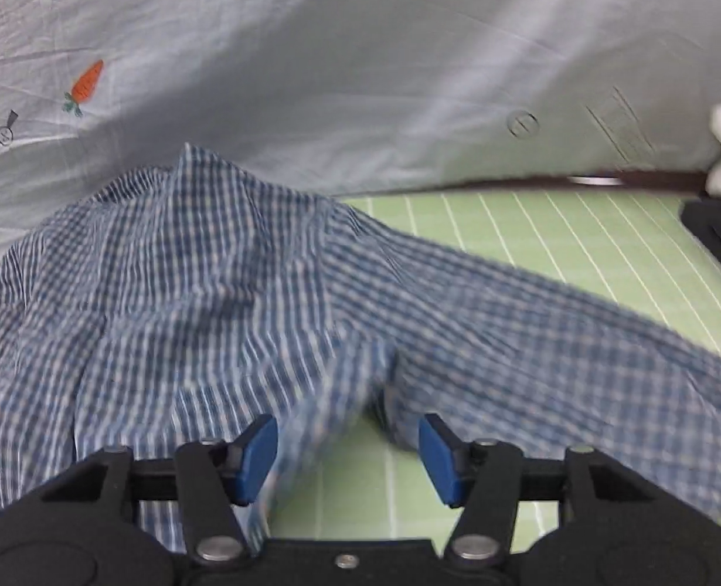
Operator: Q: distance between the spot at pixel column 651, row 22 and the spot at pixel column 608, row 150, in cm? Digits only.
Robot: 14.7
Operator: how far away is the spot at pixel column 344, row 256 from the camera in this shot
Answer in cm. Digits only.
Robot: 32.9
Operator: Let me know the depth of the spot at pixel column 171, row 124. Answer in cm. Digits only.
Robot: 39.5
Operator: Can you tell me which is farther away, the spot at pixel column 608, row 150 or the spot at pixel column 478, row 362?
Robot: spot at pixel column 608, row 150
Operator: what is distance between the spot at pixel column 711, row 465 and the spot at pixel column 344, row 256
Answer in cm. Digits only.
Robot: 29.5
